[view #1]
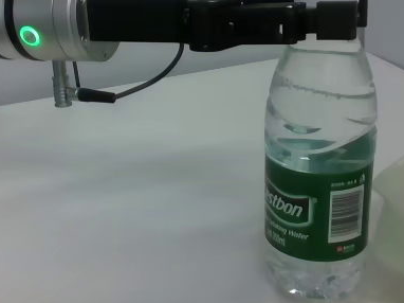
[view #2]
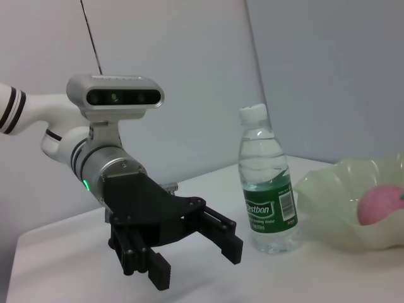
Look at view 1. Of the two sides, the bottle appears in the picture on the right.
